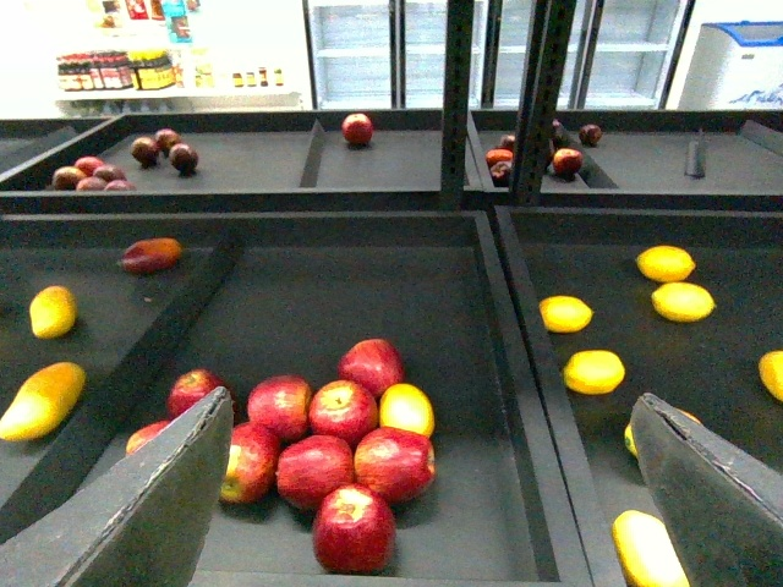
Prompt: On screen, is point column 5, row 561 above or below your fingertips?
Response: below

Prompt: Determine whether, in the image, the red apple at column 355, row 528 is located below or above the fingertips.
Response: below

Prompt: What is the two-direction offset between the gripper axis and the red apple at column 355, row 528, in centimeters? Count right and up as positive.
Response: (-4.2, -32.5)

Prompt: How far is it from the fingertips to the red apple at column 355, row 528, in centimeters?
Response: 38.2

